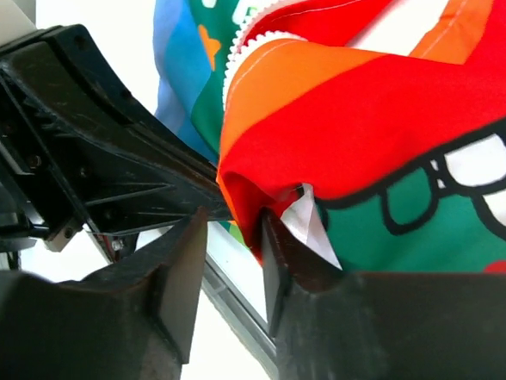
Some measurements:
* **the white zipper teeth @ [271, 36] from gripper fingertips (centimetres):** 7.6
